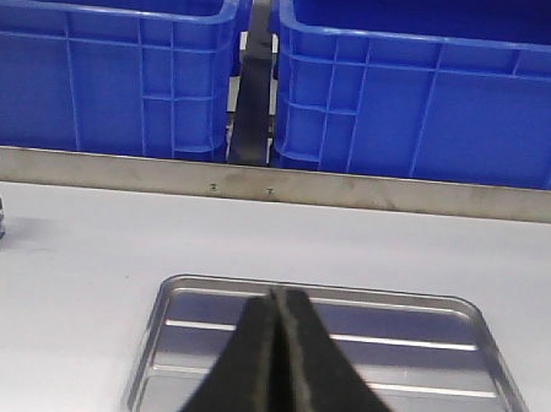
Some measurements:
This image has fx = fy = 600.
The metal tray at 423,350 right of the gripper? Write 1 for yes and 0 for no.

1

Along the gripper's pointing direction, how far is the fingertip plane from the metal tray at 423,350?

24.8 centimetres more.

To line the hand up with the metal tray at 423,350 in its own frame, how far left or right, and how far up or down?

It's 10.2 centimetres right and 18.7 centimetres down in the gripper's frame.

